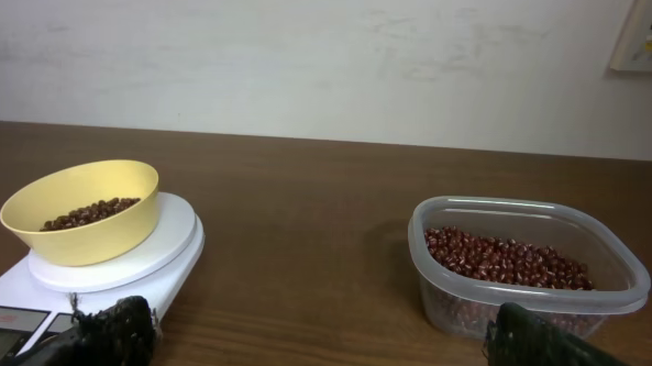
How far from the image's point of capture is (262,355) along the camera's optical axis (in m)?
0.27

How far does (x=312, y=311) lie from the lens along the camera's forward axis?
30.5 centimetres

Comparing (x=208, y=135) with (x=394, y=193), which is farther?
(x=208, y=135)

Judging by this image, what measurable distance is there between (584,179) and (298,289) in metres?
0.46

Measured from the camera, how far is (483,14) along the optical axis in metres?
0.51

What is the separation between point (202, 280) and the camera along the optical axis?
334 mm

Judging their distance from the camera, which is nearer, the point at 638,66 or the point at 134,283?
the point at 134,283

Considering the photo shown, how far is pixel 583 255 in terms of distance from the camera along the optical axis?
29.7 cm

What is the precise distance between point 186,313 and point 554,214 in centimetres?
33.0

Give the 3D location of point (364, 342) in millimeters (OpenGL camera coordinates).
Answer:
(30, -126, -279)

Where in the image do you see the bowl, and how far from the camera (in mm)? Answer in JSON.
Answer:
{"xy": [81, 237], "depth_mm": 269}

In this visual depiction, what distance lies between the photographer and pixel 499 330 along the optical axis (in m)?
0.09

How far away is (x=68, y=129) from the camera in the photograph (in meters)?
0.66

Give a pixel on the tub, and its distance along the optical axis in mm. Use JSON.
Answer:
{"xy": [510, 262], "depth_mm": 310}

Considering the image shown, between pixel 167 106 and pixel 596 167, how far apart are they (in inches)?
28.31

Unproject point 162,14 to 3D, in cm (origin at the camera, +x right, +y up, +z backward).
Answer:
(-25.8, 26.6, -56.2)

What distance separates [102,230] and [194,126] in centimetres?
40.6

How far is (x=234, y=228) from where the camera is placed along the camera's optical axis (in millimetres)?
407

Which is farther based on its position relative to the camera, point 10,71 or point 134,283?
point 10,71
